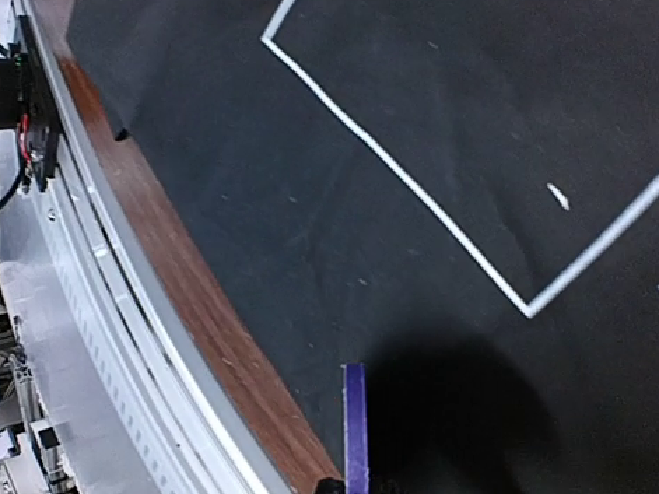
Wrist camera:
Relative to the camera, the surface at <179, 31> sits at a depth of 5.8 inches.
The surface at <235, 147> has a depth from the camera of 5.4 inches.
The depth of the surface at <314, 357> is 5.2 inches.
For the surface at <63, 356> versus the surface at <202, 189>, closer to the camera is the surface at <202, 189>.
